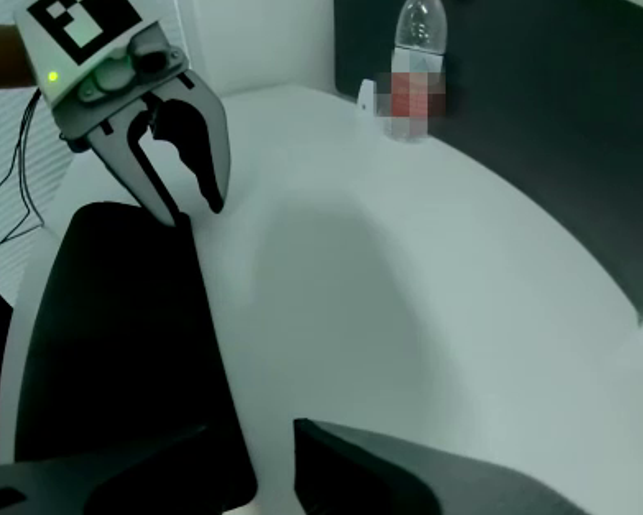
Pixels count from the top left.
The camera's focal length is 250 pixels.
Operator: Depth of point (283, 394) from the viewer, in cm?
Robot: 12.4 centimeters.
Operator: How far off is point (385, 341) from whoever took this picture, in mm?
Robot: Somewhere near 152 millimeters.
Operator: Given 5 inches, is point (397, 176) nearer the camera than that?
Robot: no
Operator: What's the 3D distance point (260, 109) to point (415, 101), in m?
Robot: approx 0.312 meters
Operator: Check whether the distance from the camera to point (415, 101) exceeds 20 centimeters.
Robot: yes
